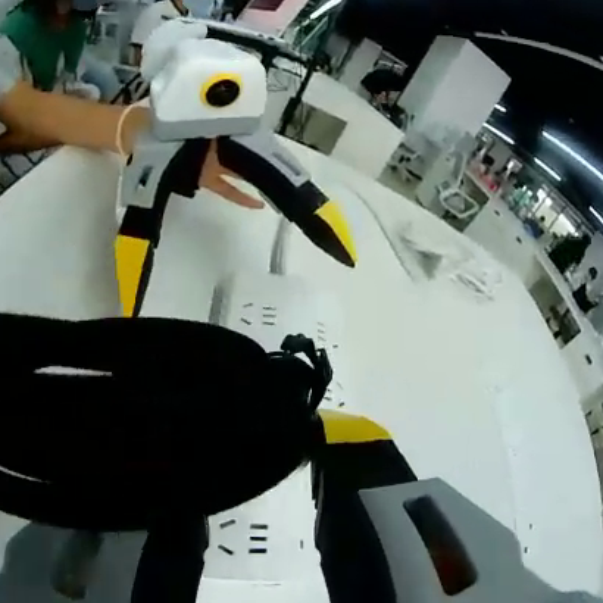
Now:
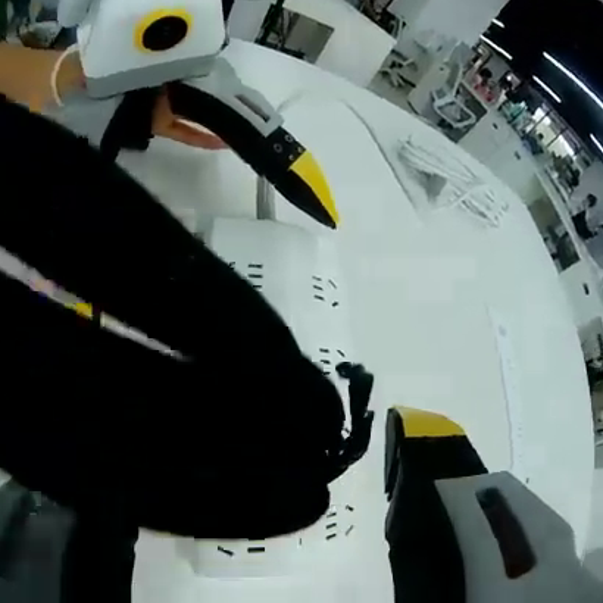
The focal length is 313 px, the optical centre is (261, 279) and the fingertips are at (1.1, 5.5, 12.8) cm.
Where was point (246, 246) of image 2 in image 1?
[262, 292]
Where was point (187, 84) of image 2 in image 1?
[234, 140]
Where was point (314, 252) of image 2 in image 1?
[323, 304]
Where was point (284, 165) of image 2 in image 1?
[311, 210]
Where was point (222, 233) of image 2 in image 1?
[243, 280]
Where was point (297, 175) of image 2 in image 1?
[322, 219]
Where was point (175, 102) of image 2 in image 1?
[222, 157]
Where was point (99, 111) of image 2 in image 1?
[162, 151]
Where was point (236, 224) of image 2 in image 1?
[254, 275]
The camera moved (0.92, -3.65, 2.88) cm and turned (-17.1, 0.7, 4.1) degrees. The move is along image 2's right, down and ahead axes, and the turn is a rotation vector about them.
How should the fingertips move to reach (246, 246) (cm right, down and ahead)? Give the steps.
Same point in image 1: (262, 292)
Lens distortion: small
With the camera's turn undone = (262, 292) rotated by (17.1, -0.7, -4.1) degrees = (256, 197)
Disparity in y = 197 − 246 = -49 px
Pixels from centre = 197 − 279 = -82 px
Depth = (focal length × move down − pixels from centre × move ahead) / disparity = (313 × (-3.65) − (-82) × 2.88) / (-49) = (-1142.45 − (-236.16)) / (-49) = -906.29 / (-49) = 18.5 cm
Right of the camera = (x − centre x) × depth / focal length = (246 − 261) × 18.5 / 313 = -0.9 cm
Down from the camera = (y − centre y) × depth / focal length = (246 − 279) × 18.5 / 313 = -2.0 cm
Offset = (right, down, depth) − fingertips = (-0.9, -2.0, 18.5) − (1.1, 5.5, 12.8) = (-2.0, -7.5, 5.7) cm
Would closing now pinch that exact spot? no
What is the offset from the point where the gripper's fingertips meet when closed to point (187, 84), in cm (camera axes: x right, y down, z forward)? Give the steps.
Same point in image 1: (234, 140)
Lens distortion: too large to triangulate
Depth by eye ≈ 14.6 cm
Right of the camera ≈ -4.1 cm
Down from the camera ≈ -10.9 cm
Offset = (right, down, depth) − fingertips = (-4.1, -10.9, 14.6) − (1.1, 5.5, 12.8) = (-5.2, -16.4, 1.8) cm
Would closing now pinch that exact spot? no
